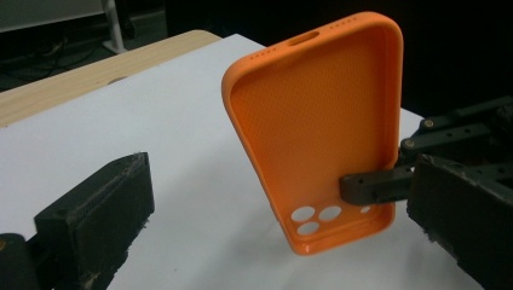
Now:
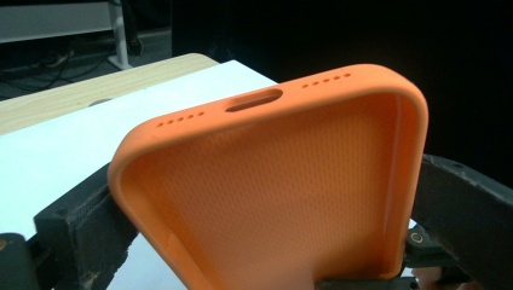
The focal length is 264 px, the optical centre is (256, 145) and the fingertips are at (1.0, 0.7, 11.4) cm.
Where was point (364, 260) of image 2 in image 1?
[371, 157]
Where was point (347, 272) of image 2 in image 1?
[361, 168]
